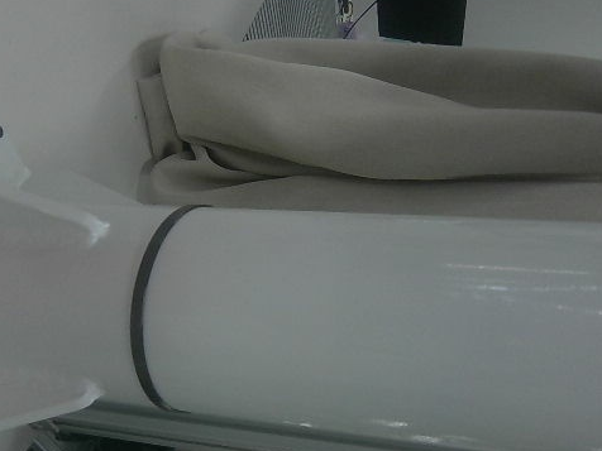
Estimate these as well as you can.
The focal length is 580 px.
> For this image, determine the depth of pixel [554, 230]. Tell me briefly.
28.9 cm or so.
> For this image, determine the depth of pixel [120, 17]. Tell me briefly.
62.6 cm or so.
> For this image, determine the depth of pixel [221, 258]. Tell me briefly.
29.5 cm or so.
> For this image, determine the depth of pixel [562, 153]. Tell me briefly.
62.4 cm or so.
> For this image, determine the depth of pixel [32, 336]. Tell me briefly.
31.0 cm or so.
